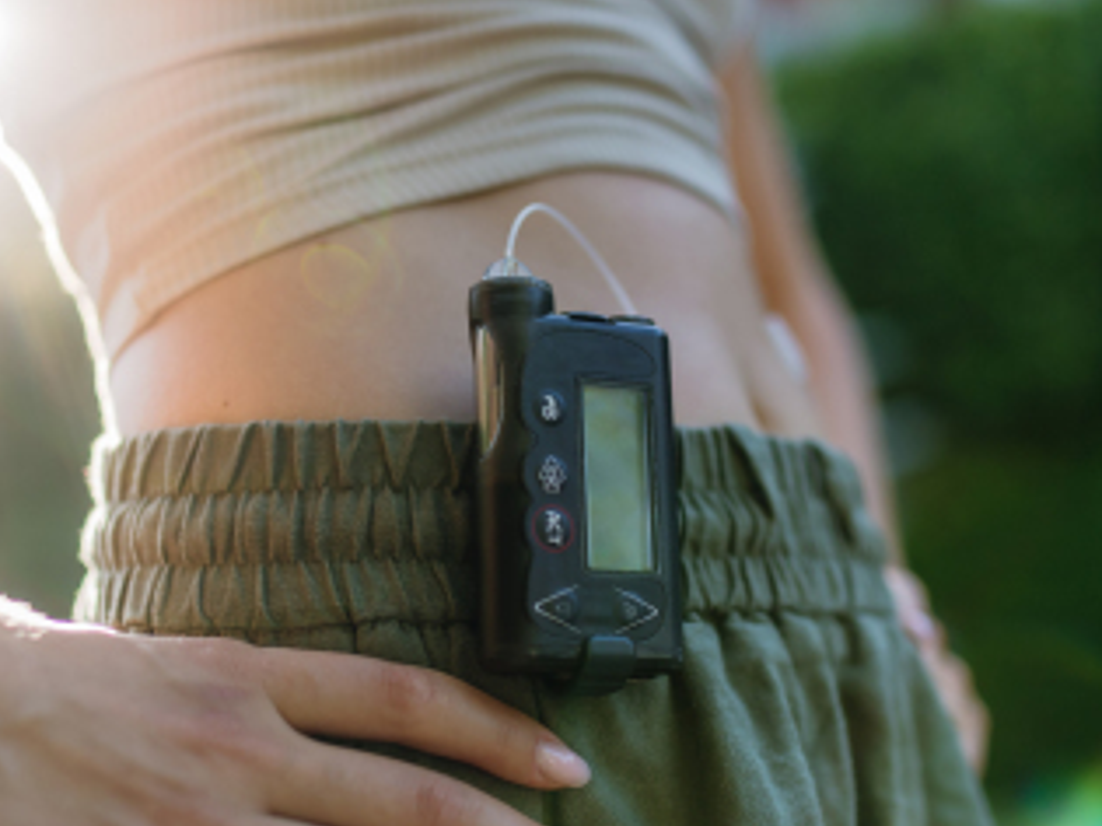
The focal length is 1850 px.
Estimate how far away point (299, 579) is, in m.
0.441
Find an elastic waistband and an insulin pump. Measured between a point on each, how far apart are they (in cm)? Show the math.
Elastic waistband: at (425, 526), depth: about 44.7 cm
Insulin pump: at (575, 484), depth: about 43.6 cm
Gap in the image plane: about 3.7 cm
Depth gap = 44.7 - 43.6 = 1.1 cm
Straight-line distance = sqrt(gap in the image plane^2 + depth gap^2) = sqrt(3.7^2 + 1.1^2) = 3.9 cm
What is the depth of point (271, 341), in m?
0.468
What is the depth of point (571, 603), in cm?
42.7
